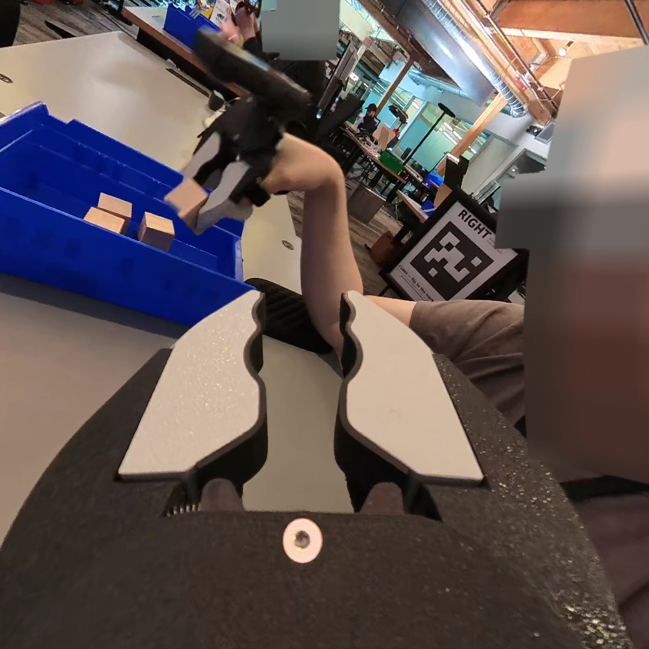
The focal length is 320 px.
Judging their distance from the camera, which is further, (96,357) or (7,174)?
(7,174)

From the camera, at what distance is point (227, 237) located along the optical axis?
20.94 inches

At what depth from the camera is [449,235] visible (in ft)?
2.797

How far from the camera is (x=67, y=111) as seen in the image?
0.639 m

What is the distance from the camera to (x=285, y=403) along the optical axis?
42.3 cm

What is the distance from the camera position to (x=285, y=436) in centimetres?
38.8

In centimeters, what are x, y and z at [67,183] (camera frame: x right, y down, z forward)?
(-35.6, -19.6, 41.9)

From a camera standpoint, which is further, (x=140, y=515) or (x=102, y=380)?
(x=102, y=380)

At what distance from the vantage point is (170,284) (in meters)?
0.350

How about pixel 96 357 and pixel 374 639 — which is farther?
pixel 96 357

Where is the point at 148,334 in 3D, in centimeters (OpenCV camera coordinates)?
(-20.4, 1.1, 36.3)

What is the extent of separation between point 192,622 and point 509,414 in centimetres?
42.3

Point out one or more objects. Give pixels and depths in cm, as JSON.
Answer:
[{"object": "bin", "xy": [88, 263], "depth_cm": 31.1}, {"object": "cubes", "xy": [117, 213], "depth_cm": 40.6}, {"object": "cube", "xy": [187, 200], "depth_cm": 34.5}, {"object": "marker board", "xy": [450, 259], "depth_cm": 86.3}, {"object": "grey table", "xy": [5, 367], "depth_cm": 25.5}]

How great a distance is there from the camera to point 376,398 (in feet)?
0.266

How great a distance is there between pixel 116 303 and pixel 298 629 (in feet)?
1.314

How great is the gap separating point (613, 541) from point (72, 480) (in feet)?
1.305

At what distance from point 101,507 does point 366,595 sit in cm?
4.6

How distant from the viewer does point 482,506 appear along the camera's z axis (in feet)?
0.200
